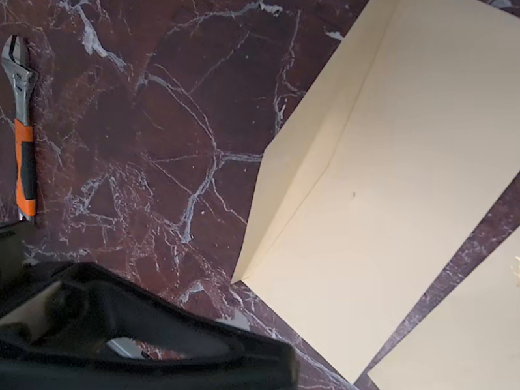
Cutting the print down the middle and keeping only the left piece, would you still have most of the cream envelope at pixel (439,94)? no
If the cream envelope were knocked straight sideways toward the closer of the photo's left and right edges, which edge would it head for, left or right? right
